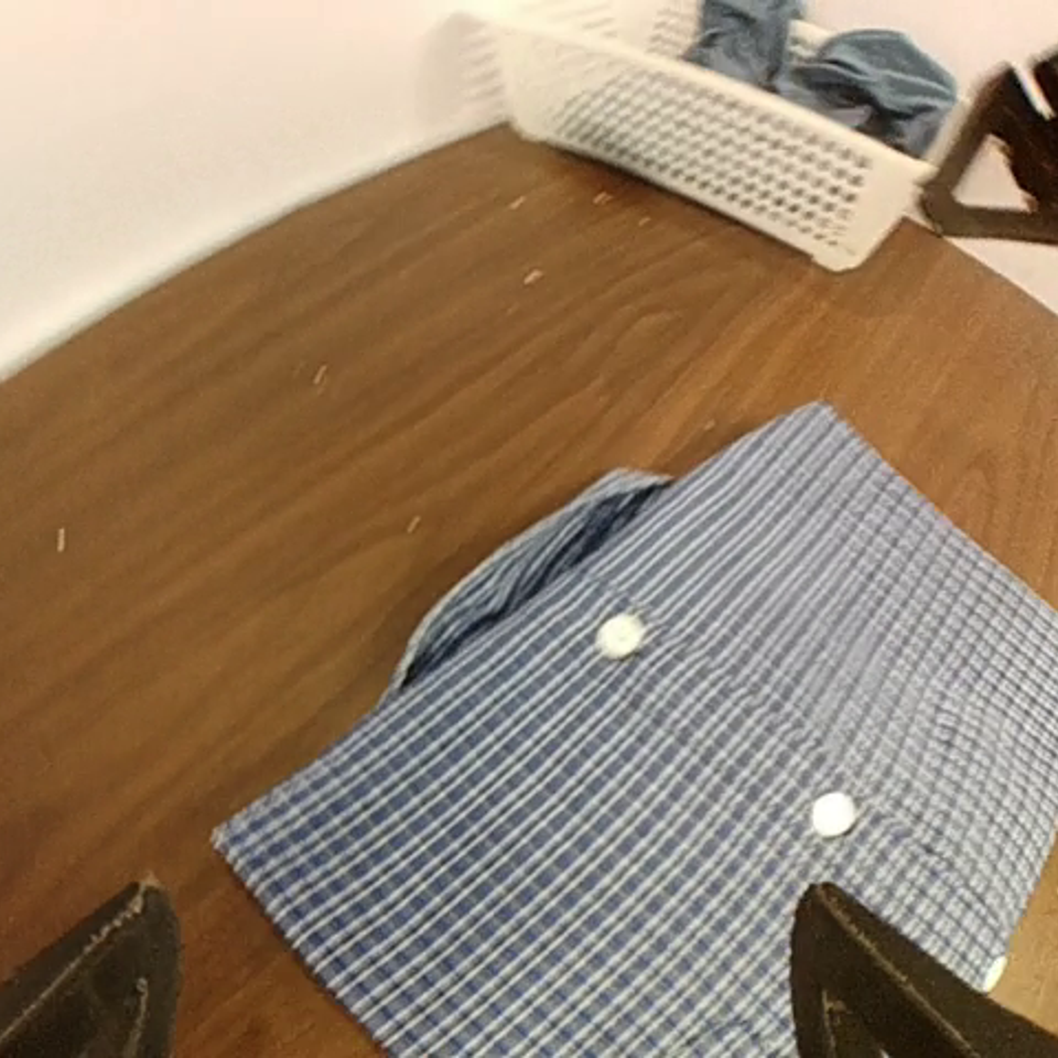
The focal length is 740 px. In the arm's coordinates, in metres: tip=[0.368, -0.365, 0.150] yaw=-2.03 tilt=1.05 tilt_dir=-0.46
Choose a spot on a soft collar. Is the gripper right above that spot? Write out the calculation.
Soft collar: at (512, 578)
Spot straight below the gripper: (483, 976)
Gap right in the picture ≈ 0.009 m
Gap up in the picture ≈ 0.134 m
Picture right, in the arm's axes = (cos(yaw), sin(yaw)) = (cos(-2.03), sin(-2.03)) = (-0.443, -0.896)
Picture up, in the arm's axes = (-sin(yaw), cos(yaw)) = (0.896, -0.443)
Move = gap right × picture right + gap up × picture up = 0.009 × (-0.443, -0.896) + 0.134 × (0.896, -0.443) = (0.116, -0.067) m
Target = tip + move = (0.368, -0.365) + (0.116, -0.067) = (0.484, -0.432) m
Distance to move = √(0.116² + (-0.067)²) = 0.134 m
Lined up (within 0.02 m)? 0.134 ≥ 0.02, so no
